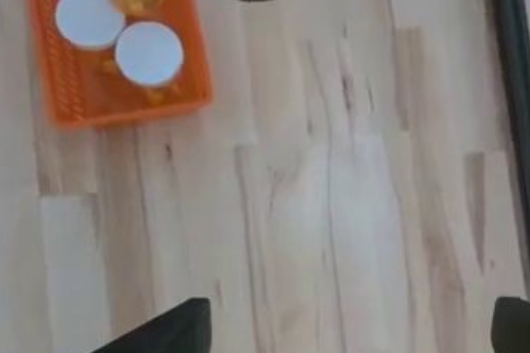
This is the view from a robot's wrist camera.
For the white cap seen at (150,50) to be centred across the width of the image, it must move to the right.
The orange basket seen at (93,98) reaches the white cap seen at (150,50) after moving, by the camera's directions, 59 millimeters right, 20 millimeters up and 52 millimeters back.
